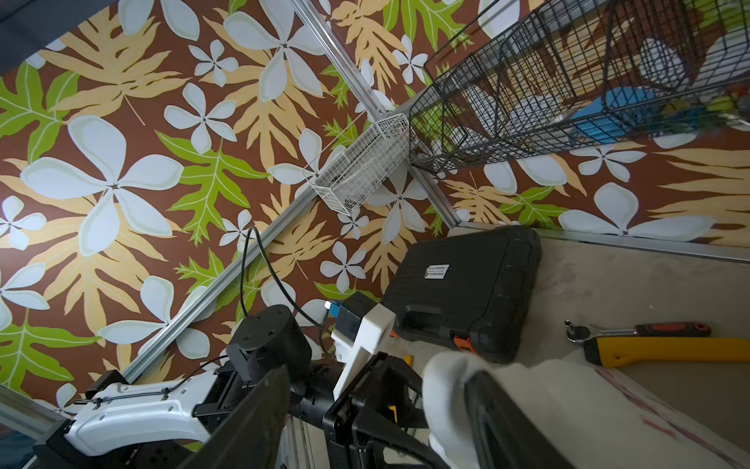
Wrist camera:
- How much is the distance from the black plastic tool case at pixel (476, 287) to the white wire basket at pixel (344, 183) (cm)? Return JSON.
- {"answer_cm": 36.5}
